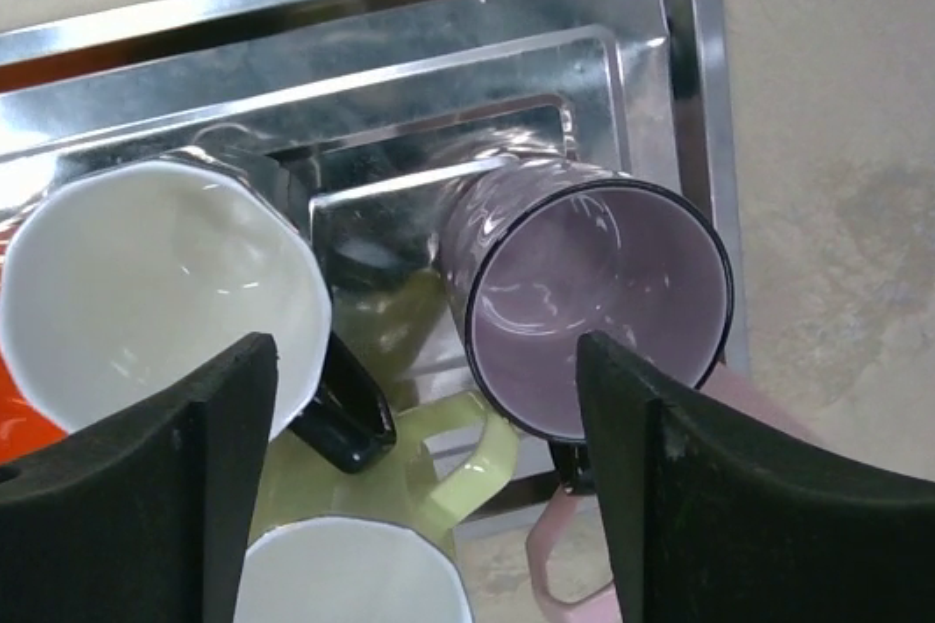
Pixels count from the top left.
- How much left-right adjustment before the fingers are lined up with the purple cup located at (556,248) in centimetres? No need to be exact.
- right: 6 centimeters
- Advance the TCP 40 centimeters along its approach direction: would it remain short of the tray located at (397,72)? Write 1 for yes and 0 for no.
- 0
- Tool tip moves 8 centimeters along its heading. Still short of the purple cup located at (556,248) afterwards? Write 1 for yes and 0 for no.
- 1
